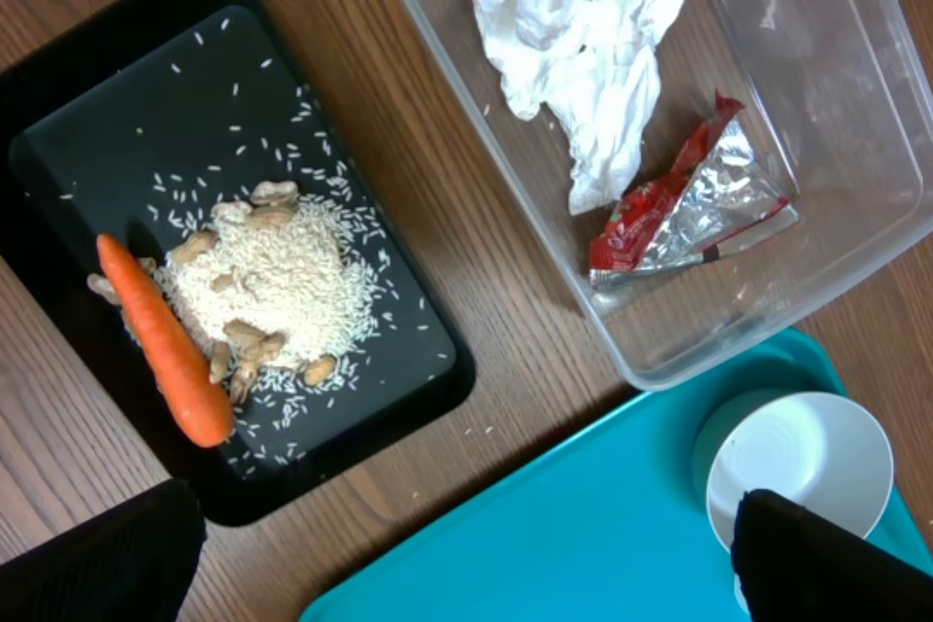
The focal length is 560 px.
What's the distance between the carrot at (197, 399) and the teal tray at (581, 543)?

26.8 centimetres

Given the teal tray at (581, 543) and the foil wrapper at (697, 216), return the one farther from the camera.

The teal tray

how long is the thing, the carrot at (197, 399)

12.9 centimetres

From where this photo was taken, how far away is the carrot at (197, 399)?

32.4 centimetres

I want to know how far the black tray at (113, 111) is from the camera.

31.5 centimetres

